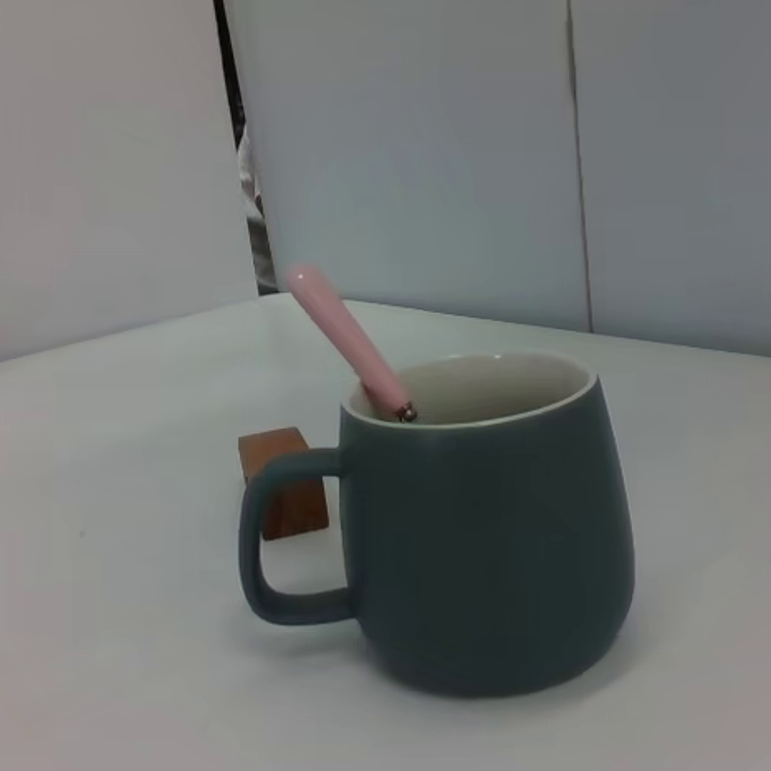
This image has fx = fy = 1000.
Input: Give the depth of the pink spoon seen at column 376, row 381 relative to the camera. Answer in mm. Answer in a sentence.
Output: The camera sees the pink spoon seen at column 376, row 381 at a depth of 316 mm.
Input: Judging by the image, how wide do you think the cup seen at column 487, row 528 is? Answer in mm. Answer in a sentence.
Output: The span of the cup seen at column 487, row 528 from edge to edge is 118 mm.
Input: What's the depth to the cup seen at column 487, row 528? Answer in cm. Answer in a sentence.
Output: From the viewpoint of this photo, the cup seen at column 487, row 528 is 27.9 cm away.
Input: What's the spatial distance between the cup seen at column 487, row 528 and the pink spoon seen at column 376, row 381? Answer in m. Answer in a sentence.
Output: The estimated distance from the pink spoon seen at column 376, row 381 to the cup seen at column 487, row 528 is 0.064 m.
